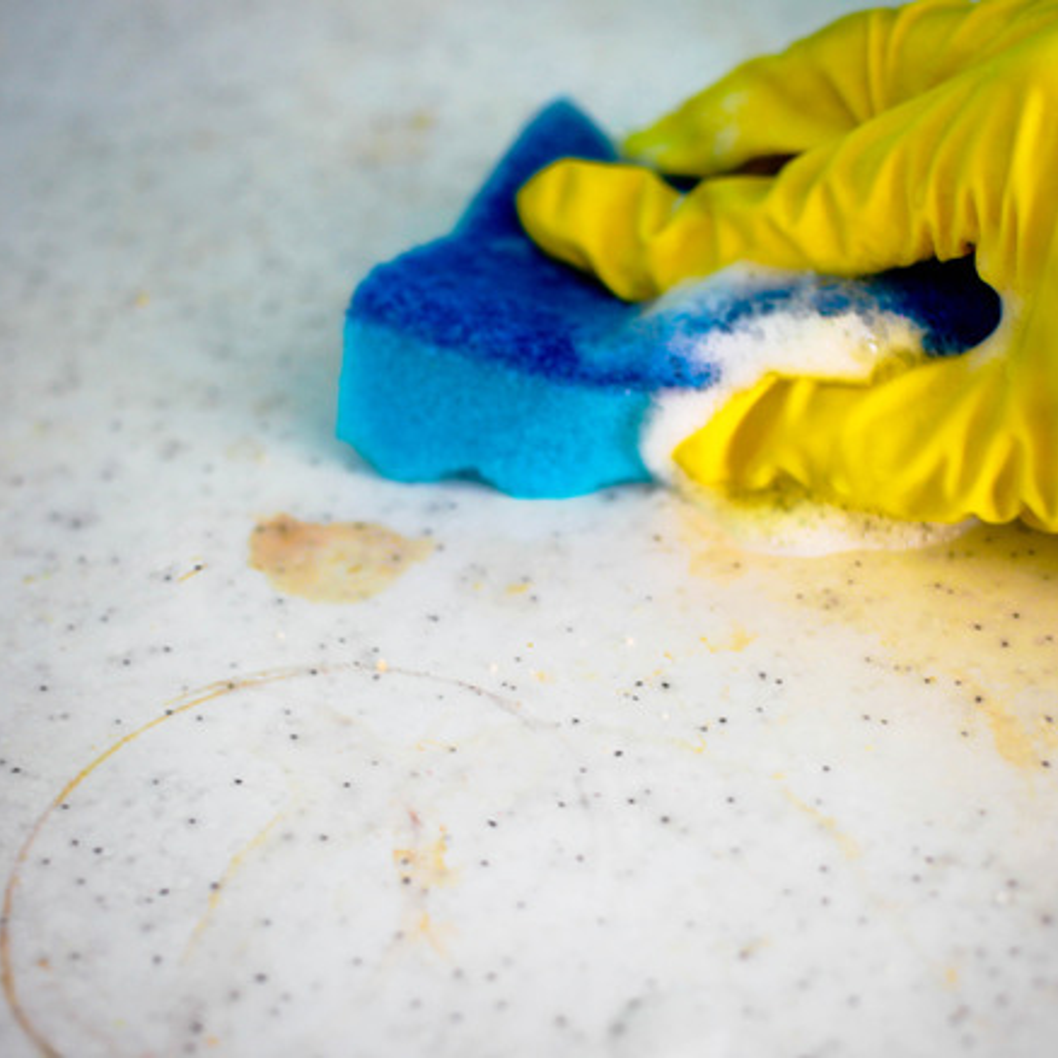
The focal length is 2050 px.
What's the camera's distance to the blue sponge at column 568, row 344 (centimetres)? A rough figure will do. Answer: In this image, the depth of the blue sponge at column 568, row 344 is roughly 34 cm.
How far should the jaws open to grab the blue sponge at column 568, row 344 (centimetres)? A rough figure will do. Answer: The blue sponge at column 568, row 344 is roughly 6 cm across.
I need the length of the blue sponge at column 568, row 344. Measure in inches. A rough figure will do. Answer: The longest visible dimension of the blue sponge at column 568, row 344 is 4 in.
